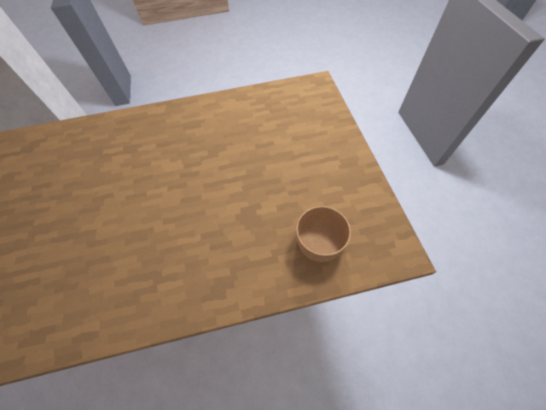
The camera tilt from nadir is 30 deg.
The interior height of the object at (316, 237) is 7 centimetres.
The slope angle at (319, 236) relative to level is 0 deg.
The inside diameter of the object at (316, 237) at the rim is 13 centimetres.
